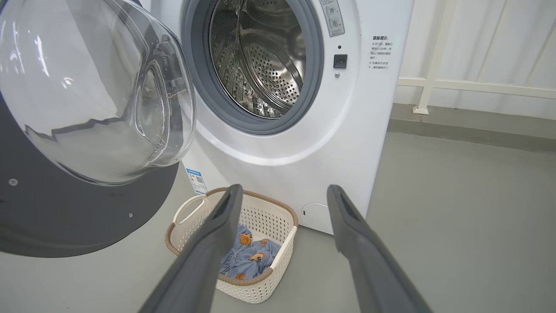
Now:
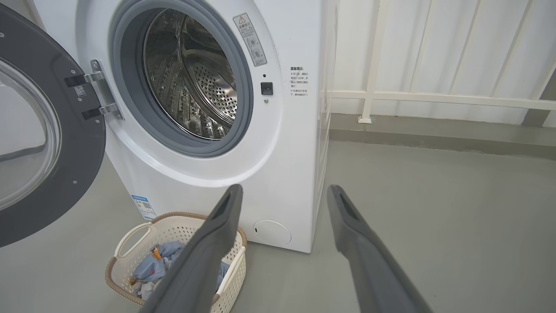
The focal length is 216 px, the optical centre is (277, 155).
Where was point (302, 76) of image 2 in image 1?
[385, 47]
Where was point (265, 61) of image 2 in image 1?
[342, 31]
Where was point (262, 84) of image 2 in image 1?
[336, 56]
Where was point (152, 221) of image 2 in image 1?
[206, 194]
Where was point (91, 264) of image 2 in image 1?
[148, 229]
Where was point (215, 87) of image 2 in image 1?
[269, 68]
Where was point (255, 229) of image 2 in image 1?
[303, 212]
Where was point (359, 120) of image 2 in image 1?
[415, 110]
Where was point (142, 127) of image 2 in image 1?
[204, 102]
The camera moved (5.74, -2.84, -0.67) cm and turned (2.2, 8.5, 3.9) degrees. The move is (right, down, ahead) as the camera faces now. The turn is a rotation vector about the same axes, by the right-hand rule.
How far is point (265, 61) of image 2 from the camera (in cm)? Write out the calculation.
Same point in image 1: (342, 31)
Lens distortion: small
With the camera's turn undone = (342, 31) rotated by (-2.2, -8.5, -3.9) degrees = (300, 42)
Parallax in x = 300 − 265 = 35 px
Pixels from centre = 300 − 277 = 23 px
Depth = (focal length × move right − pixels from centre × move ahead) ÷ parallax = (216 × 5.74 − 23 × (-0.67)) ÷ 35 = (1239.84 − (-15.41)) ÷ 35 = 1255.25 ÷ 35 = 35.9 cm
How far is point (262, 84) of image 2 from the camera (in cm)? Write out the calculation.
Same point in image 1: (336, 56)
Lens distortion: small
With the camera's turn undone = (336, 56) rotated by (-2.2, -8.5, -3.9) degrees = (296, 66)
Parallax in x = 296 − 262 = 34 px
Pixels from centre = 296 − 277 = 19 px
Depth = (focal length × move right − pixels from centre × move ahead) ÷ parallax = (216 × 5.74 − 19 × (-0.67)) ÷ 34 = (1239.84 − (-12.73)) ÷ 34 = 1252.57 ÷ 34 = 36.8 cm
